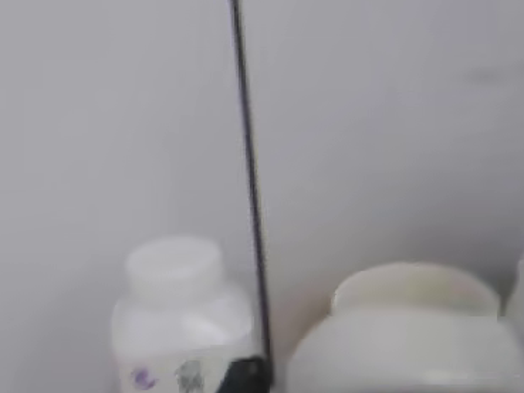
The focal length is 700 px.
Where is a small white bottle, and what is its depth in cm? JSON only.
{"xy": [182, 325], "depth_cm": 27.2}
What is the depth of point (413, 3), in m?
0.34
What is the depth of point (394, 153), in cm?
36.8
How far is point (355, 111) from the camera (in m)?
0.35
